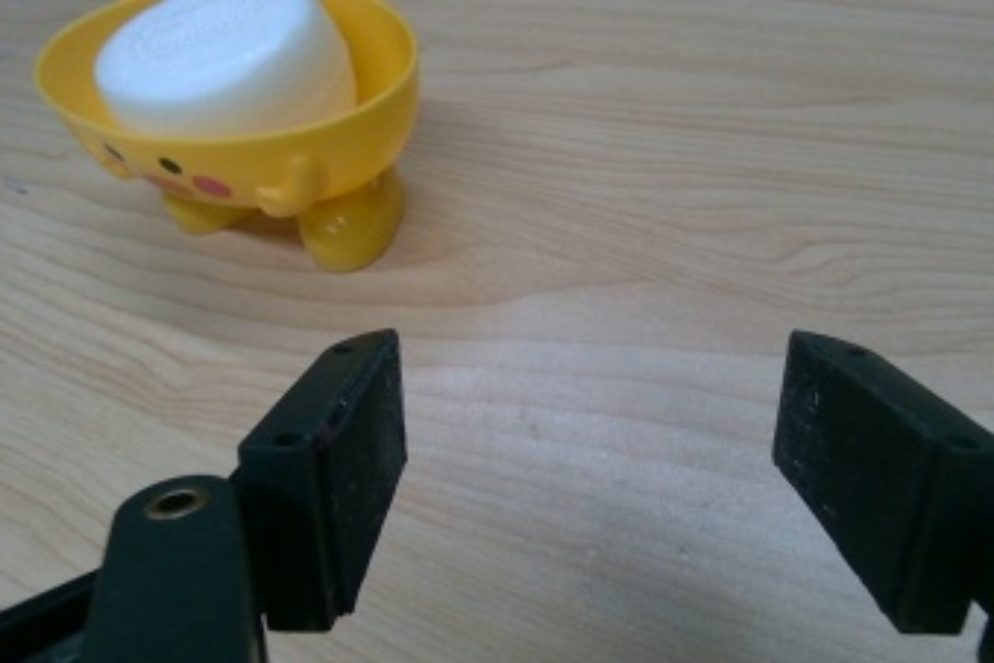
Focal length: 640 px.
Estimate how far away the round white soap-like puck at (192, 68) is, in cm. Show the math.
Real span ≈ 6.5 cm
Endpoints: (95, 68), (350, 68)
Apparent span = 350 - 95 = 255 px
Depth = focal length * real span / apparent span = 640 * 6.5 / 255 = 16.3 cm
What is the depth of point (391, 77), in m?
0.18
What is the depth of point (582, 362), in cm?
17.0
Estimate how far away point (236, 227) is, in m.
0.22
